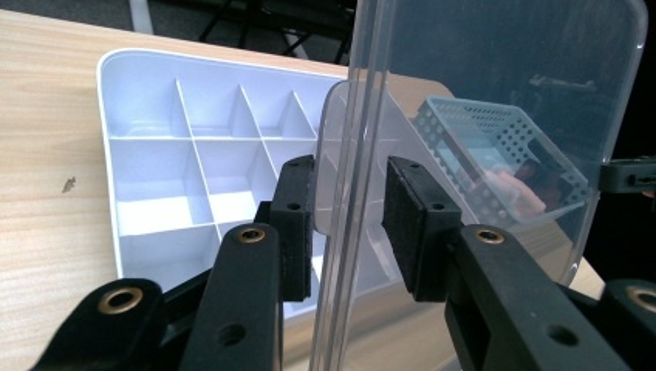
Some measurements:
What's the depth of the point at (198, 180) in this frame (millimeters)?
~258 mm
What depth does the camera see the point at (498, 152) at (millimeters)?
~200 mm
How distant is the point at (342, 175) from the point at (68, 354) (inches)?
~2.7 in
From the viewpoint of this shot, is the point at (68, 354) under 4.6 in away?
Yes
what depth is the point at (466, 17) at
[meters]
~0.150 m
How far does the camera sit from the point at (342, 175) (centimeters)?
~9.6 cm
